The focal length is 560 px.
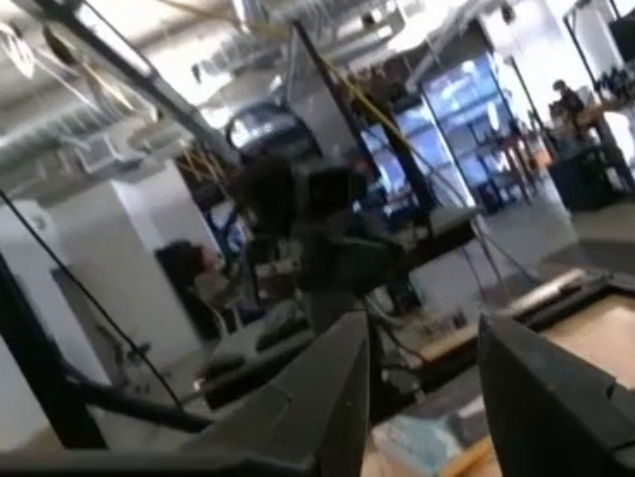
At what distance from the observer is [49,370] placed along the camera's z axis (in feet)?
2.43

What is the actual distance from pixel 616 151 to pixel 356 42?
264.8 cm

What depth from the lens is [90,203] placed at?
5637 millimetres

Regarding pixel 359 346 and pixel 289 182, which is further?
pixel 289 182

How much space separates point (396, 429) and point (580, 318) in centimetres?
29.9

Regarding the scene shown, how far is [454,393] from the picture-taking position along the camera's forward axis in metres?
0.69

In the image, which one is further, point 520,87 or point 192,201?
point 192,201

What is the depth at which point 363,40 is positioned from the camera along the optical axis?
546.6 centimetres

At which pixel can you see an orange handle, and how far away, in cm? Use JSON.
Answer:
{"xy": [466, 462], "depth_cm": 53.6}

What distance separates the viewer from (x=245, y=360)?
47.97 inches

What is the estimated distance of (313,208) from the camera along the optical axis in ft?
1.70

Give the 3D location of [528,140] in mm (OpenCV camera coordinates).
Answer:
(2071, -955, 5267)

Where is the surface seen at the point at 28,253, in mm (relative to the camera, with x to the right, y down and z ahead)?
(-2604, 133, 5351)

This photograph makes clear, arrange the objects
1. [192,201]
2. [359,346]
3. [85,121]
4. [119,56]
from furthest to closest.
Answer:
[192,201], [85,121], [119,56], [359,346]

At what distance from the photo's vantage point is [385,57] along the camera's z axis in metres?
5.54

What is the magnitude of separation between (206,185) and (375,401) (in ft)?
16.86

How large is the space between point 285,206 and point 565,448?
50.2 cm

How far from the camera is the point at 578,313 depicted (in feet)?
2.47
